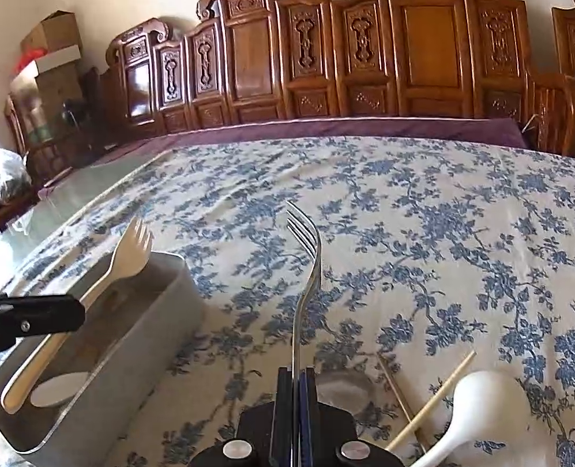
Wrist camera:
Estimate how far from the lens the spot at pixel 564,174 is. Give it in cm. 42.2cm or so.
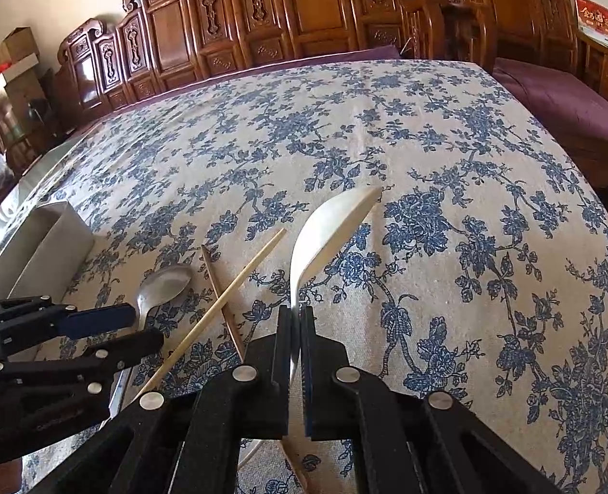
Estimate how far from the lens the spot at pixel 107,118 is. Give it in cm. 122.4cm or so.
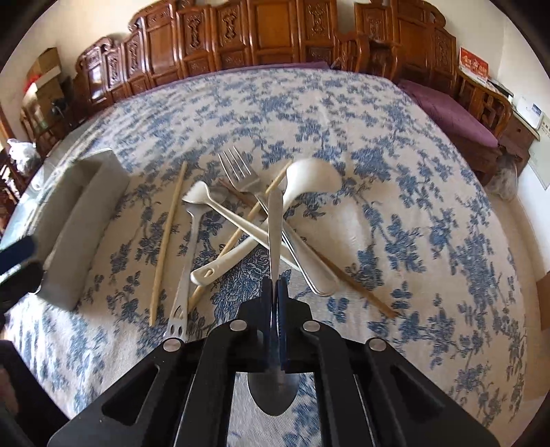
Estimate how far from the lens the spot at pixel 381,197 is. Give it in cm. 19.1cm or so.
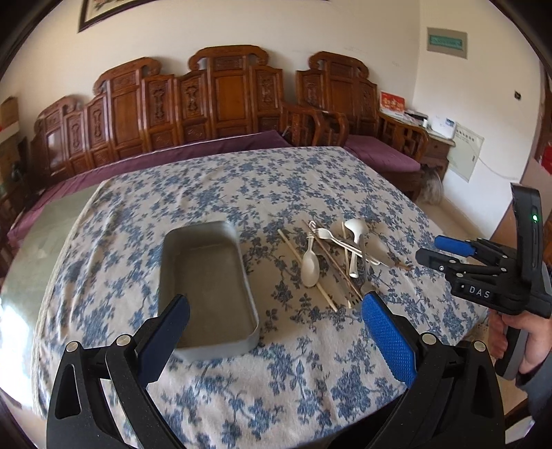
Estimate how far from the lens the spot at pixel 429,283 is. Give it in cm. 32.0cm or so.
